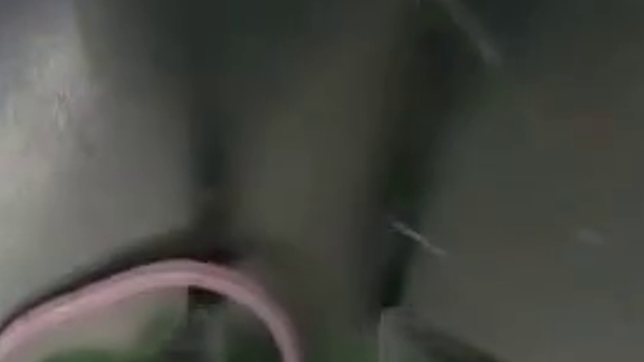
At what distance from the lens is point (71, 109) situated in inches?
3.83

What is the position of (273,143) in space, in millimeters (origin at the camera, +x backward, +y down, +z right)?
(-104, -5, -7)

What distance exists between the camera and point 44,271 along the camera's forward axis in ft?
0.376

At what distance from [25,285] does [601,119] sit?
86 millimetres

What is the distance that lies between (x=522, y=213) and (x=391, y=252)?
1.9 centimetres

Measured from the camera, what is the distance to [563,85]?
10.2 centimetres

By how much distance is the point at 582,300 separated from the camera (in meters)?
0.129

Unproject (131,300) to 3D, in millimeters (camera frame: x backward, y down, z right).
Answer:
(-117, 18, -29)

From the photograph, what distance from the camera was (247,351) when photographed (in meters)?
0.125

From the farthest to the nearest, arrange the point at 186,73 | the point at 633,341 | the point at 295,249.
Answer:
the point at 633,341
the point at 295,249
the point at 186,73

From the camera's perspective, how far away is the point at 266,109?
0.100 m

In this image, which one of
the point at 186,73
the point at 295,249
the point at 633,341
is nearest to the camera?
the point at 186,73

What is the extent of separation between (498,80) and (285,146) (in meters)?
0.028

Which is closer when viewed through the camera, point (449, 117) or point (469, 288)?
point (449, 117)

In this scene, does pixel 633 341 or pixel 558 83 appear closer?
pixel 558 83

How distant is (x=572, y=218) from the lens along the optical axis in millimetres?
117

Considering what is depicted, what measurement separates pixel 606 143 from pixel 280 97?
44 mm

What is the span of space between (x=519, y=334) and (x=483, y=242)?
23 mm

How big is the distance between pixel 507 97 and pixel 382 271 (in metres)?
0.033

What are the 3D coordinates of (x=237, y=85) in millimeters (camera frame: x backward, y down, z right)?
(-97, -12, -11)

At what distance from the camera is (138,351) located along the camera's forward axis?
12.4 centimetres

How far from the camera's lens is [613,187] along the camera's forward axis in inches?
4.47

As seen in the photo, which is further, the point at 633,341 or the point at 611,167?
the point at 633,341
